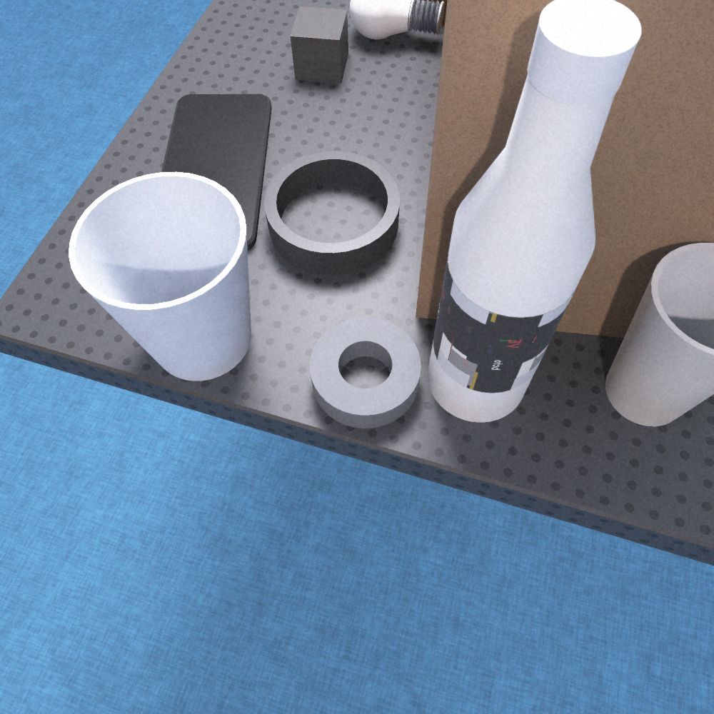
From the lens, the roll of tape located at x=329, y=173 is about forty-seven centimetres away.
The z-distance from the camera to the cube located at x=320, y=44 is fifty centimetres.
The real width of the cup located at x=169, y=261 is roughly eleven centimetres.
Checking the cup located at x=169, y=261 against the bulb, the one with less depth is the cup.
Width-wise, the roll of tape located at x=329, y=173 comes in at nine centimetres.
